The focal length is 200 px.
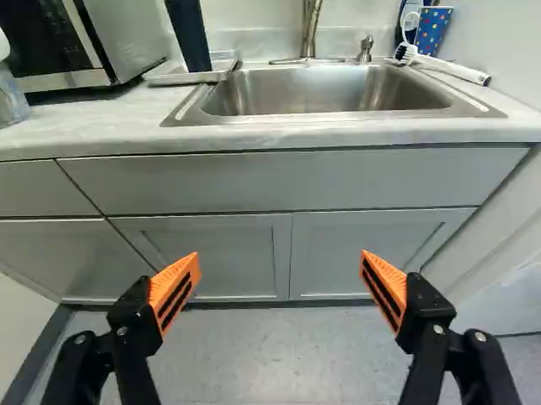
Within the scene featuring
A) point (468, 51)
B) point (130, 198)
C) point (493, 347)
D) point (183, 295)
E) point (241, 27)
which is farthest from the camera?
point (241, 27)

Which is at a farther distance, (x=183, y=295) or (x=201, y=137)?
(x=201, y=137)

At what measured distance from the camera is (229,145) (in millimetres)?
365

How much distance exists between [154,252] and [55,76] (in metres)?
0.474

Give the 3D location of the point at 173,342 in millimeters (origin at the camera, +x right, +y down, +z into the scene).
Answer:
(-409, 592, 845)

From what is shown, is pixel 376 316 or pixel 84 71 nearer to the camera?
pixel 84 71

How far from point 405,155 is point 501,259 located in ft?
1.240

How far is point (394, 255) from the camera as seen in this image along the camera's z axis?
0.638 meters

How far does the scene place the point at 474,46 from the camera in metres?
0.500

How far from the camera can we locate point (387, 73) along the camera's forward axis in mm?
642

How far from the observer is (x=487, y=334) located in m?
0.093

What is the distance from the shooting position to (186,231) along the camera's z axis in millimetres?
536

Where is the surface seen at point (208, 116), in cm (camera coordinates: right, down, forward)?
(-11.7, -16.1, 39.6)

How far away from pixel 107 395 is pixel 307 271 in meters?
0.867

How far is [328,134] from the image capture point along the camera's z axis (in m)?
0.349

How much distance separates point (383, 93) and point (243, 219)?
2.035 feet

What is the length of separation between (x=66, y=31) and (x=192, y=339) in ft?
3.371

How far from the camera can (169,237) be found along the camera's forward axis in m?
0.557

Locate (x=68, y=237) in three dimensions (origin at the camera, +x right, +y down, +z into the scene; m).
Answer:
(-0.544, 0.096, 0.557)

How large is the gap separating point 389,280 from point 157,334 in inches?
5.88

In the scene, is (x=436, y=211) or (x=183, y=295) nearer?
(x=183, y=295)

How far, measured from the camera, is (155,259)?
2.082 ft

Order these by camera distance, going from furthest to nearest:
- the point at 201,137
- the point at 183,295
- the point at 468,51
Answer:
the point at 468,51 > the point at 201,137 > the point at 183,295
